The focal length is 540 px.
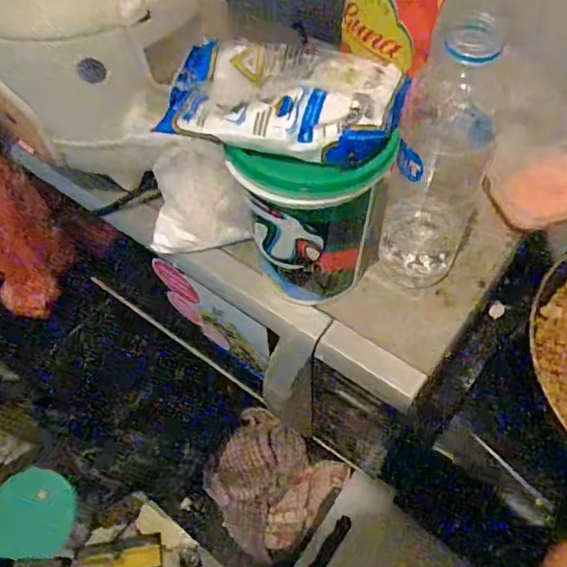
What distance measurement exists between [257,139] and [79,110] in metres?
0.192

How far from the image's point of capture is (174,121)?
0.315 metres

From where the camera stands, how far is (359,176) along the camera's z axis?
32.2 centimetres

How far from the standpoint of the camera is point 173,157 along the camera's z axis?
43.7 cm

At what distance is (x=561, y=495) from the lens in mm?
489

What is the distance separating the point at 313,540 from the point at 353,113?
0.491 metres

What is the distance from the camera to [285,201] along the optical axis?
0.336m

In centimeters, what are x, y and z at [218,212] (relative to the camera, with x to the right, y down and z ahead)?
(-5.4, -5.9, 44.9)

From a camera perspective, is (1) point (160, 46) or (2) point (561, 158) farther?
(2) point (561, 158)

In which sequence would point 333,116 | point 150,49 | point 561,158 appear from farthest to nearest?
point 561,158
point 150,49
point 333,116

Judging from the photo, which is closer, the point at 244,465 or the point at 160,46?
the point at 160,46

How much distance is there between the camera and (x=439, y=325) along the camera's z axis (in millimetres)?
430

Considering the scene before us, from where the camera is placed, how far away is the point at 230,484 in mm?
591

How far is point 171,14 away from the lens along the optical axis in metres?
0.379

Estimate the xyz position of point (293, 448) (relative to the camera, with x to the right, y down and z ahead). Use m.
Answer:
(0.012, 0.192, 0.617)

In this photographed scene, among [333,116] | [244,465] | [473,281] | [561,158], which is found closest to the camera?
[333,116]

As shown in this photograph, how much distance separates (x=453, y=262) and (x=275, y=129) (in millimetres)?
225

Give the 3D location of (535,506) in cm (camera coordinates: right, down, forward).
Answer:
(24.1, 21.4, 50.0)

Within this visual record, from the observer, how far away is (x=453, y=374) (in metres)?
0.544

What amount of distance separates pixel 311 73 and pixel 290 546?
0.501 meters

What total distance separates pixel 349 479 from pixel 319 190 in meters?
0.418

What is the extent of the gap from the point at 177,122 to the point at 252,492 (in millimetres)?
431

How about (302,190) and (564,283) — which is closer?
(302,190)
